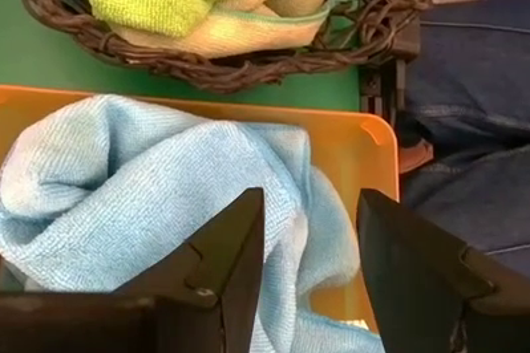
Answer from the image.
Q1. How far back from the lens is the blue towel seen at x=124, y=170 (centimetres)? Round it.
A1. 21 cm

Q2. how far sideways is the blue towel from the tool tip
Give it in centimetres. Round it.
A2. left: 7 cm

